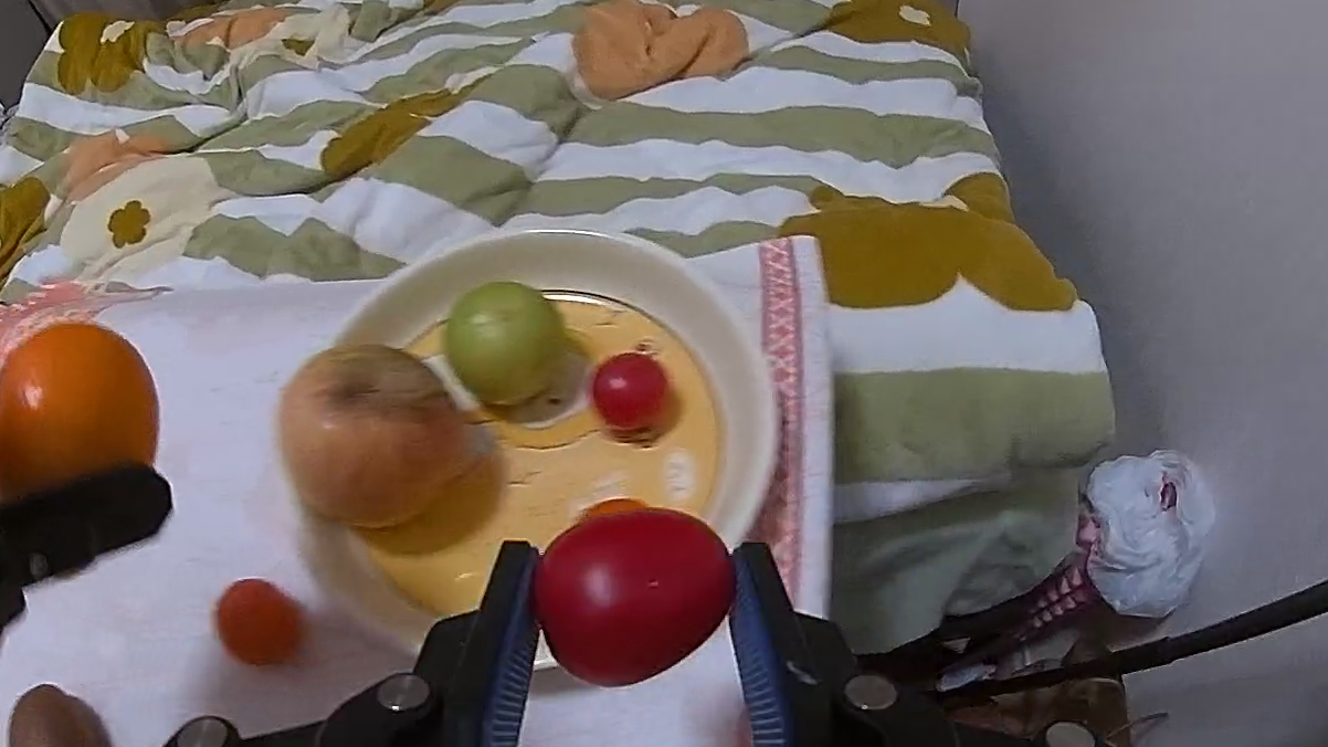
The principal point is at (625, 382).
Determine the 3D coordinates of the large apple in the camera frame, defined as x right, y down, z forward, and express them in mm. (-85, 12, 216)
